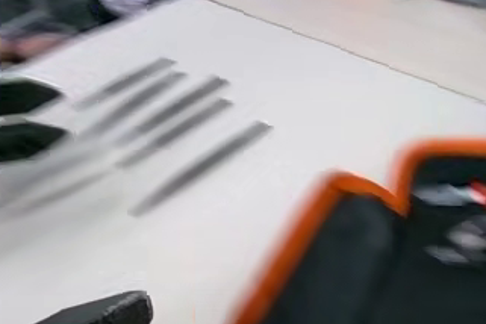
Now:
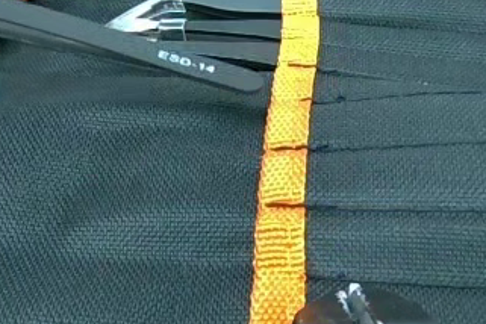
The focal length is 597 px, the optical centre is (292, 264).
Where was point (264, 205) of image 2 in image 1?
out of view
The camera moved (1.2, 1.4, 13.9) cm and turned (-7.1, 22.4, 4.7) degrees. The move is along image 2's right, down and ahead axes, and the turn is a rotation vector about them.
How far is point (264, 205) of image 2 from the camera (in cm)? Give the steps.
Match in image 1: out of view, so can't triangulate
Depth ≈ 11.6 cm
